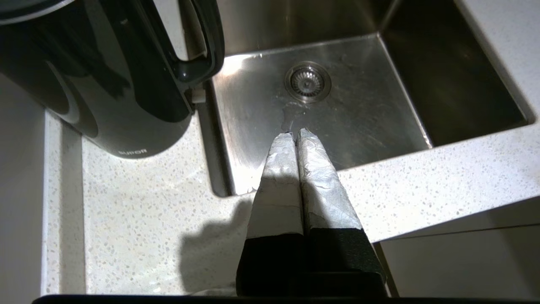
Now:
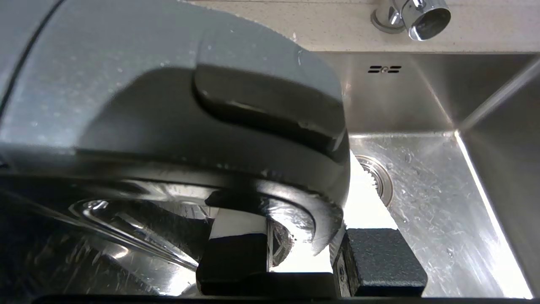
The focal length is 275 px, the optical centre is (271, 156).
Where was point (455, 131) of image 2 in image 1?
[377, 33]
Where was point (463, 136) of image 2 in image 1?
[382, 35]
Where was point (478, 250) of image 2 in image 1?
[394, 114]
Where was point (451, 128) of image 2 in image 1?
[373, 30]
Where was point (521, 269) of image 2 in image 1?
[421, 121]
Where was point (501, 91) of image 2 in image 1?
out of view
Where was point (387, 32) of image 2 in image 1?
out of view
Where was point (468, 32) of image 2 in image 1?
out of view
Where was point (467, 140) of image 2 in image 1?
[385, 39]
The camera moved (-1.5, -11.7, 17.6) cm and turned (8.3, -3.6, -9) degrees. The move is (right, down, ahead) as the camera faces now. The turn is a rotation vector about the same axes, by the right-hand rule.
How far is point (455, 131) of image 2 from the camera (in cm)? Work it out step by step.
In image 1: (377, 33)
Lens distortion: small
Corrected for the turn = (377, 33) rotated by (-8.3, 3.6, 9) degrees = (406, 94)
Shift in x = 406 - 455 = -49 px
Pixels from centre = 406 - 271 = 135 px
Depth = (focal length * move right - pixels from centre * move ahead) / shift = (275 * (-1.5) - 135 * 17.6) / (-49) = (-412.5 - 2376) / (-49) = -2788.5 / (-49) = 56.9 cm
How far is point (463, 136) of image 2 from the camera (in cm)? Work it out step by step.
In image 1: (382, 35)
Lens distortion: small
Corrected for the turn = (382, 35) rotated by (-8.3, 3.6, 9) degrees = (411, 97)
Shift in x = 411 - 463 = -52 px
Pixels from centre = 411 - 271 = 140 px
Depth = (focal length * move right - pixels from centre * move ahead) / shift = (275 * (-1.5) - 140 * 17.6) / (-52) = (-412.5 - 2464) / (-52) = -2876.5 / (-52) = 55.3 cm
